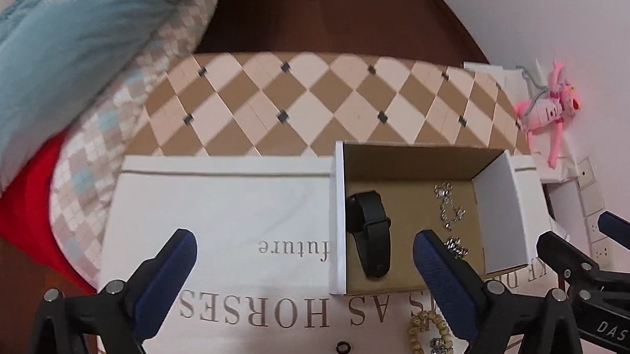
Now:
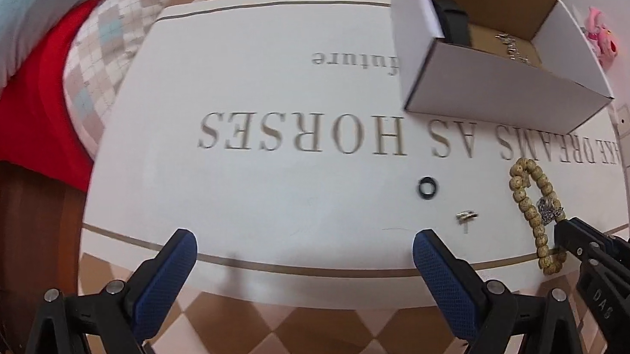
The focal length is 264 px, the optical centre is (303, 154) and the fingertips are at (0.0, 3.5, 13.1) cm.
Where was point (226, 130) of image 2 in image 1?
[199, 305]
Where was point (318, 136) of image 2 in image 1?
[265, 315]
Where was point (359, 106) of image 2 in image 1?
[295, 291]
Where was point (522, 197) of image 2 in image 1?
[413, 342]
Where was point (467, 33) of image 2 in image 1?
[385, 239]
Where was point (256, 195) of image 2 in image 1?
[226, 352]
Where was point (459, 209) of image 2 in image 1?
out of view
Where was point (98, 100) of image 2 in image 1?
[86, 249]
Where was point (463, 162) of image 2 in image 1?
[374, 326]
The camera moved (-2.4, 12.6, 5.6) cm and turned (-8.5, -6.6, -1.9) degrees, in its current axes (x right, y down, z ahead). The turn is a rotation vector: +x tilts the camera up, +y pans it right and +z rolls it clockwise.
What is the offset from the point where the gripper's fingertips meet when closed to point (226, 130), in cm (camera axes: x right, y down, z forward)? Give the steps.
Match in image 1: (199, 305)
Lens distortion: too large to triangulate
Depth ≈ 18.0 cm
Right of the camera ≈ -5.4 cm
Down from the camera ≈ -1.8 cm
Offset = (right, down, depth) - fingertips = (-5.4, -1.8, 18.0) - (0.0, 3.5, 13.1) = (-5.4, -5.3, 4.9) cm
Is that point where the fingertips would close? no
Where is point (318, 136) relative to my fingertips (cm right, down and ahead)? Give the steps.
Match in image 1: (265, 315)
Lens distortion: too large to triangulate
Depth ≈ 17.2 cm
Right of the camera = (x - centre x) × depth / focal length = (318 - 303) × 17.2 / 264 = 1.0 cm
Down from the camera = (y - centre y) × depth / focal length = (136 - 154) × 17.2 / 264 = -1.2 cm
Offset = (right, down, depth) - fingertips = (1.0, -1.2, 17.2) - (0.0, 3.5, 13.1) = (1.0, -4.7, 4.1) cm
Is that point where the fingertips would close? no
